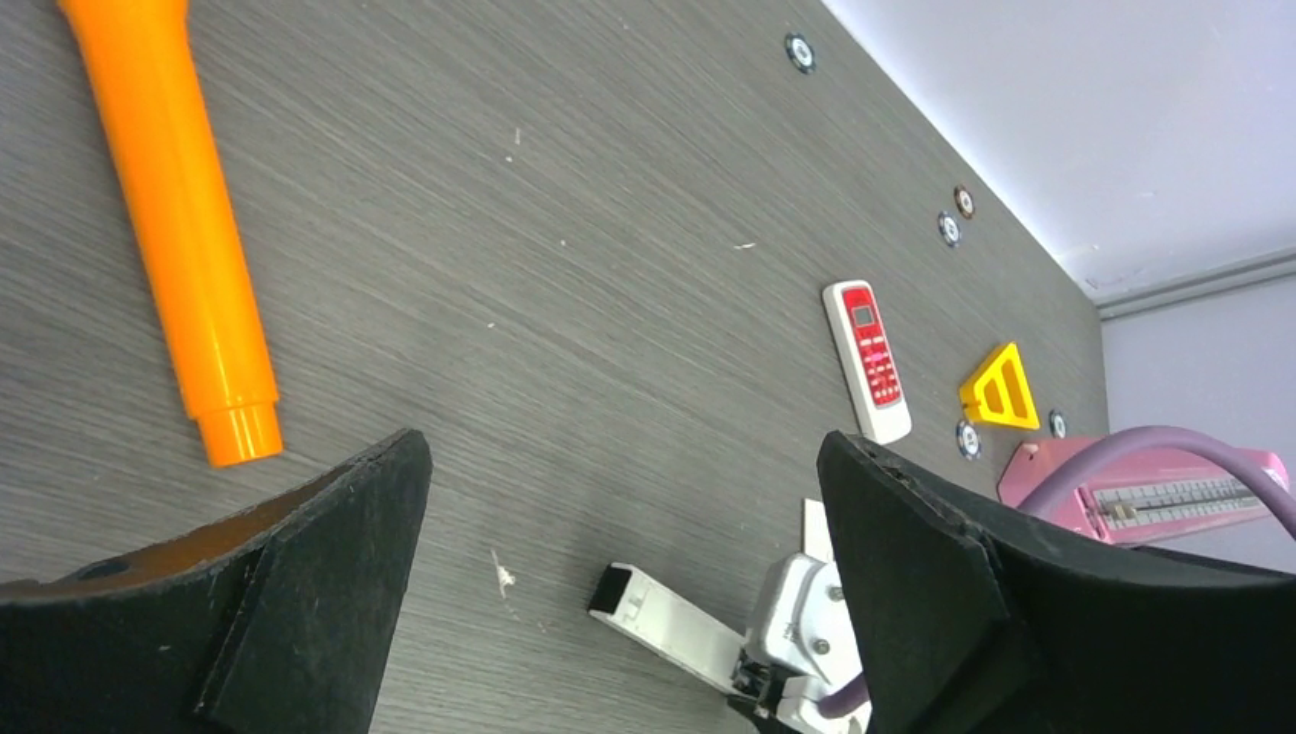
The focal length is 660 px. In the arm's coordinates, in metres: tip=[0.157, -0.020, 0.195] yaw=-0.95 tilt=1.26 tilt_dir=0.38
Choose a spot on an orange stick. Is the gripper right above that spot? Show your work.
Orange stick: pixel (132, 37)
Going straight down, the gripper lands at: (380, 513)
Error right in the image ≈ -0.121 m
Error up in the image ≈ 0.165 m
Image right, in the arm's axes = (cos(yaw), sin(yaw)) = (cos(-0.95), sin(-0.95)) = (0.582, -0.813)
Image up, in the arm's axes = (-sin(yaw), cos(yaw)) = (0.813, 0.582)
Move = error right × image right + error up × image up = -0.121 × (0.582, -0.813) + 0.165 × (0.813, 0.582) = (0.064, 0.194) m
Target = tip + move = (0.157, -0.020) + (0.064, 0.194) = (0.221, 0.174) m
Distance to move = √(0.064² + 0.194²) = 0.204 m
Lined up (within 0.02 m)? 0.204 ≥ 0.02, so no
